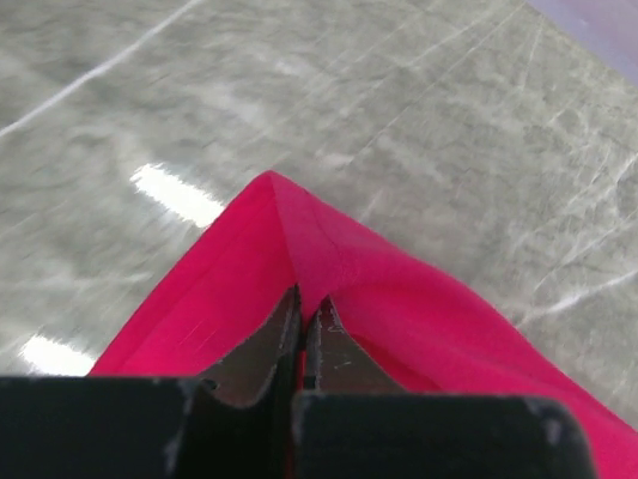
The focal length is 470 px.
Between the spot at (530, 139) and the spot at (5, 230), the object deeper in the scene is the spot at (530, 139).
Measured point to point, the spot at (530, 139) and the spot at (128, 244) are 200 mm apart.
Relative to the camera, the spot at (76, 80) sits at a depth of 202 mm.
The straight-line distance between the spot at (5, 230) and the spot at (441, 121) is 201 mm.
